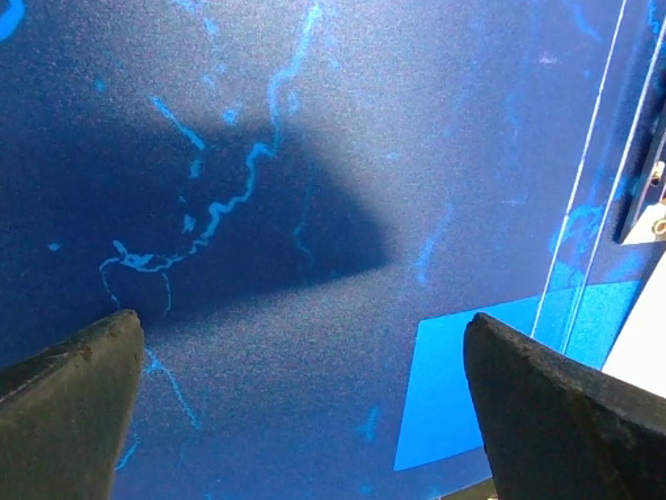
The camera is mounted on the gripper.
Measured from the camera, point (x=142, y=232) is fourteen centimetres away.
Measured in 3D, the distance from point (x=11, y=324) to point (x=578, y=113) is seventeen centimetres.
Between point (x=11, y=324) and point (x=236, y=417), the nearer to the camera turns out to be point (x=11, y=324).
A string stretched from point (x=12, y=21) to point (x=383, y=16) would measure eight centimetres.
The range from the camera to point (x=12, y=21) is eleven centimetres.
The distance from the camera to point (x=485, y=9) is fifteen centimetres.
